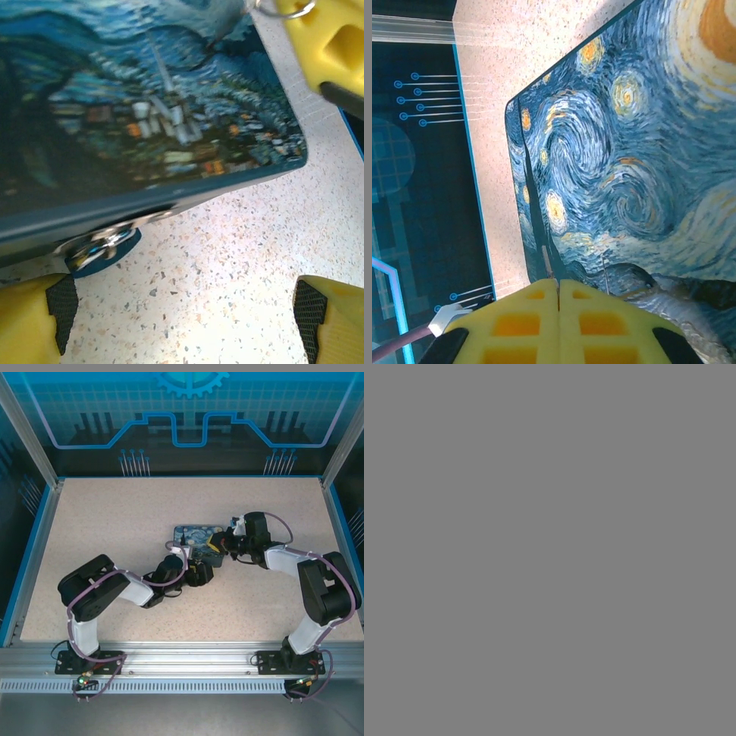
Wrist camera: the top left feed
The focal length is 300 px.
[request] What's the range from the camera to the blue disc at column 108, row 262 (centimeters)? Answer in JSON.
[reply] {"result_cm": 12.2}
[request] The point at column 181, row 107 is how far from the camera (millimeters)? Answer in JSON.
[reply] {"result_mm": 69}
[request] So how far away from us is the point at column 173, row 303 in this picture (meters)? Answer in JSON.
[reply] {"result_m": 0.139}
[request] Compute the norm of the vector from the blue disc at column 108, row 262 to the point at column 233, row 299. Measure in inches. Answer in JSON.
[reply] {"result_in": 3.2}
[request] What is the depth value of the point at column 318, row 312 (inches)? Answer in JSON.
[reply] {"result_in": 3.1}
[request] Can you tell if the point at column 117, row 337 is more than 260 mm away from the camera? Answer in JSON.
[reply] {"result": false}
